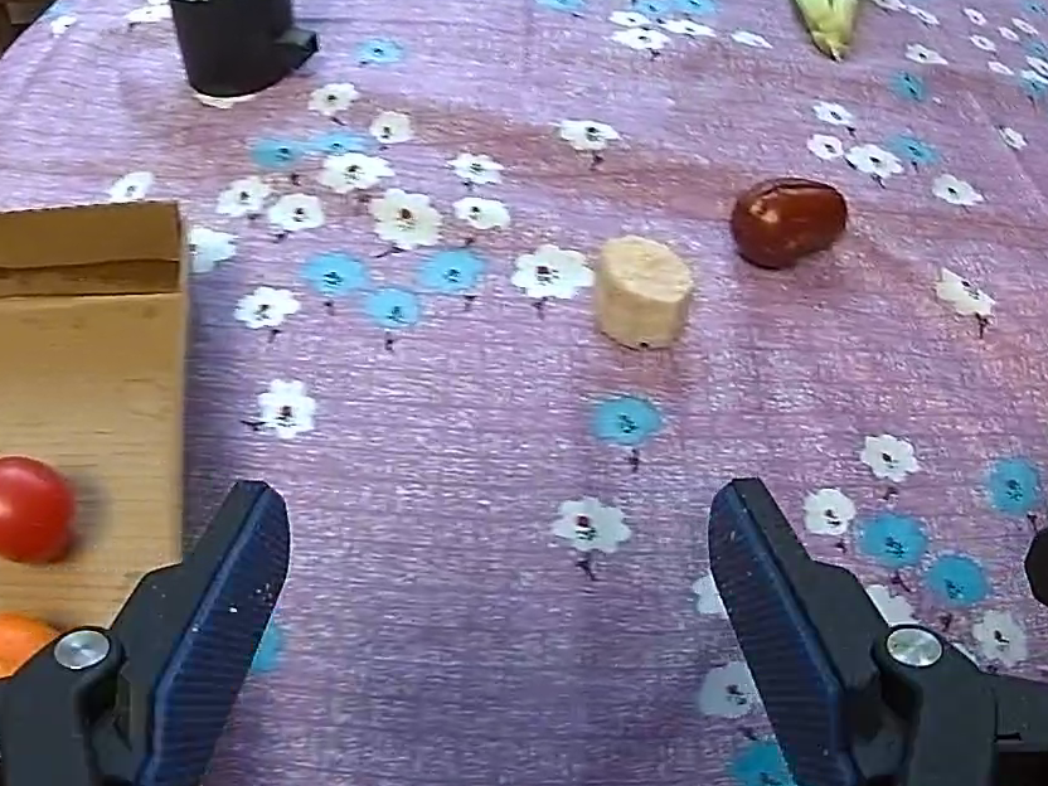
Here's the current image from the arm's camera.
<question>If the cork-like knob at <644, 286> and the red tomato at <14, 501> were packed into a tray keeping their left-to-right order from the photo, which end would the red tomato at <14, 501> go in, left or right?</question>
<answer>left</answer>
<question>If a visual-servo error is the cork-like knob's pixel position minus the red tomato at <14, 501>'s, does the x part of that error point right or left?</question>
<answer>right</answer>
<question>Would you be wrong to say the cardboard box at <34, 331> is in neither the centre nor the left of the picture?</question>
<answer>yes</answer>
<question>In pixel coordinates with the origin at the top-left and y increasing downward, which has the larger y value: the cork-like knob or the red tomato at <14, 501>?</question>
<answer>the red tomato</answer>
